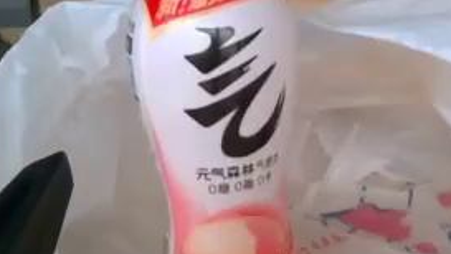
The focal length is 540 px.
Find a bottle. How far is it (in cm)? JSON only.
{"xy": [212, 18], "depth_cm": 16.7}
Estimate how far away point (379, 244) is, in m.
0.30
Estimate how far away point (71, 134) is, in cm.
24.8
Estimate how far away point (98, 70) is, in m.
0.26
